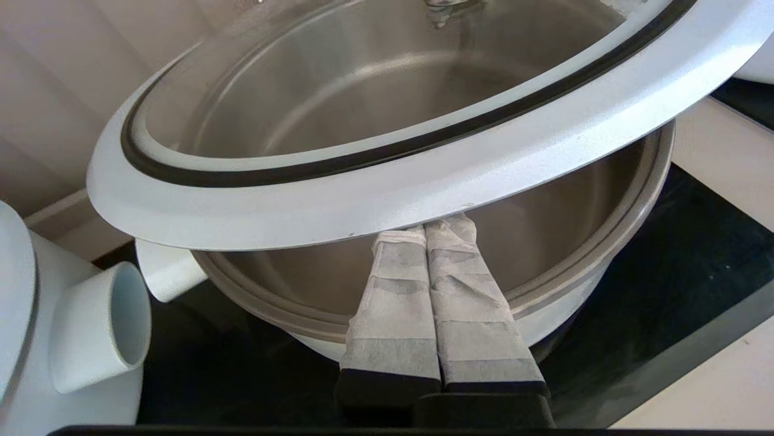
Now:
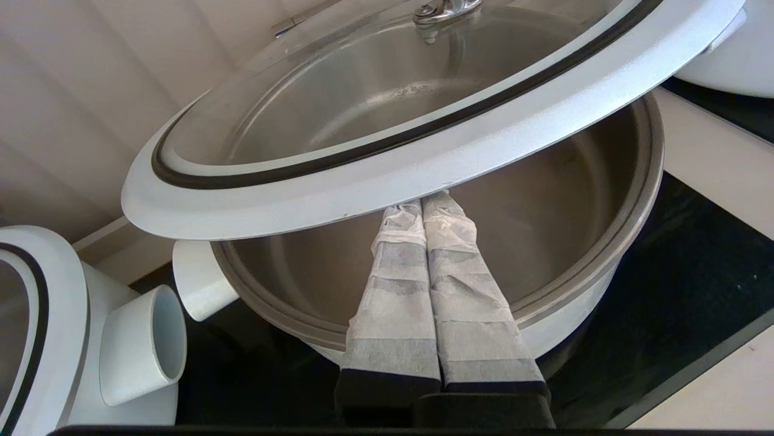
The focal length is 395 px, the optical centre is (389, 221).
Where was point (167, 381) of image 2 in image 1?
[126, 367]
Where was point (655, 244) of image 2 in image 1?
[651, 232]
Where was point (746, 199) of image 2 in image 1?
[746, 188]
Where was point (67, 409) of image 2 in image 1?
[5, 399]
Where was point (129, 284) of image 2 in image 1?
[92, 261]
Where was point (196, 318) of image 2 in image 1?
[160, 299]
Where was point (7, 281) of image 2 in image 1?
out of view
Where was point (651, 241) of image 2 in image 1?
[648, 229]
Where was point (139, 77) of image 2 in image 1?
[102, 32]
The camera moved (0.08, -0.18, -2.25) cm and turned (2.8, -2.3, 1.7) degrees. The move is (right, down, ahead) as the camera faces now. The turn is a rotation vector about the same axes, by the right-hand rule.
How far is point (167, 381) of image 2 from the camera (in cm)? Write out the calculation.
Same point in image 1: (126, 367)
Lens distortion: small
Without the rotation = (126, 367) rotated by (-2.8, 2.3, -1.7) degrees = (148, 393)
Shift in x = 148 - 167 = -19 px
Pixels from centre = 148 - 389 = -241 px
Depth = (focal length * move right - pixels from centre * move ahead) / shift = (395 * 0.08 - (-241) * (-2.25)) / (-19) = (31.6 - 542.25) / (-19) = -510.65 / (-19) = 26.9 cm
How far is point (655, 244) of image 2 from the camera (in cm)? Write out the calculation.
Same point in image 1: (651, 232)
Lens distortion: small
Without the rotation = (651, 232) rotated by (-2.8, 2.3, -1.7) degrees = (676, 244)
Shift in x = 676 - 655 = 21 px
Pixels from centre = 676 - 389 = 287 px
Depth = (focal length * move right - pixels from centre * move ahead) / shift = (395 * 0.08 - 287 * (-2.25)) / 21 = (31.6 - (-645.75)) / 21 = 677.35 / 21 = 32.3 cm
